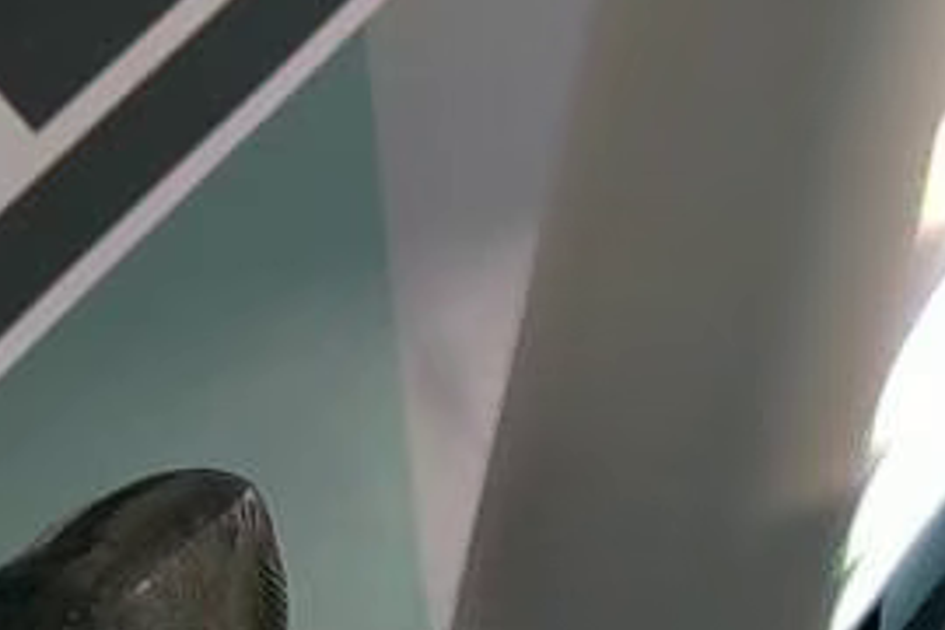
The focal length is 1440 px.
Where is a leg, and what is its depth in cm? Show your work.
Position in the image: (785, 180)
Edges: (533, 271), (884, 353)
Apparent size = √((884 - 533)² + (353 - 271)²) = 360 px
Real size ≈ 2.8 cm
Distance = focal length × real size / apparent size = 1440 × 2.8 / 360 = 11.2 cm
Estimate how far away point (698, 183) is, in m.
0.108
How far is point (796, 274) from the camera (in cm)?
10.6
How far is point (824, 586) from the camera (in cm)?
11.0
